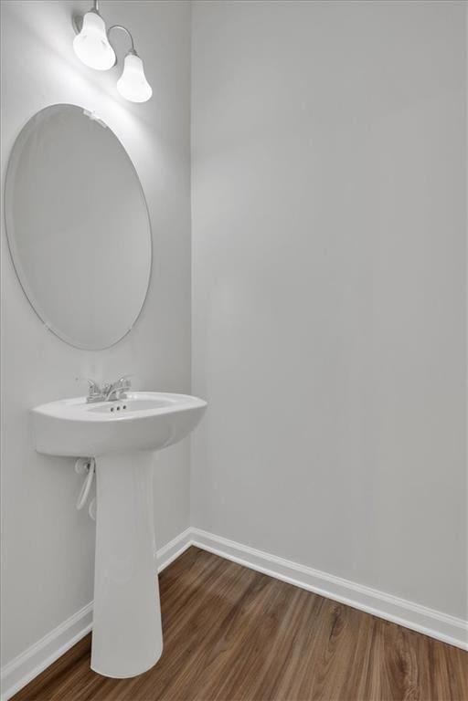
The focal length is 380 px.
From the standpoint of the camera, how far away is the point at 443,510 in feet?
4.50

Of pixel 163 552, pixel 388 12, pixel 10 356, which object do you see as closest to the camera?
pixel 10 356

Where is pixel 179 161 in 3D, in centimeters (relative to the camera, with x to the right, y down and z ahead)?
(-26, -92, 186)

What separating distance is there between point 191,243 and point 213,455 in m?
1.07

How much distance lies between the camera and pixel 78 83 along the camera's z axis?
134 cm

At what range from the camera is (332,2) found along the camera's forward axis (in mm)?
1517

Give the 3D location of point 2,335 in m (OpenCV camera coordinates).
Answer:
(-0.68, -0.04, 1.13)

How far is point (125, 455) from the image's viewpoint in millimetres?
1191

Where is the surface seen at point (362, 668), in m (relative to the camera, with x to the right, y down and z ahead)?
(0.42, 1.03, 1.25)

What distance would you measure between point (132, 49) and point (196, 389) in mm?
1418

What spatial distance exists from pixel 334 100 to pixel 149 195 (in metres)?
0.84

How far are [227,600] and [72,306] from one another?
1.30 m

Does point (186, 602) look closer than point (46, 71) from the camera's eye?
No

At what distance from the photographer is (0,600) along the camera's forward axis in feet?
3.68

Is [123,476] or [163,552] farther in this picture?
[163,552]

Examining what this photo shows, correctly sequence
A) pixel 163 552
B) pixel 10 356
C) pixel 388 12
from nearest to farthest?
pixel 10 356
pixel 388 12
pixel 163 552

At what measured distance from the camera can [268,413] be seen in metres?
1.73

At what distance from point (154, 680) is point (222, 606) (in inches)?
15.0

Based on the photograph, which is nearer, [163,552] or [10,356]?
[10,356]

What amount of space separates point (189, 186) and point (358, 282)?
100cm

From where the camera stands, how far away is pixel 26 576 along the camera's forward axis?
120 centimetres

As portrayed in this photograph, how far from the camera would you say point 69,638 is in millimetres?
1323

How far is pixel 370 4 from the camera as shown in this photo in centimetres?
143
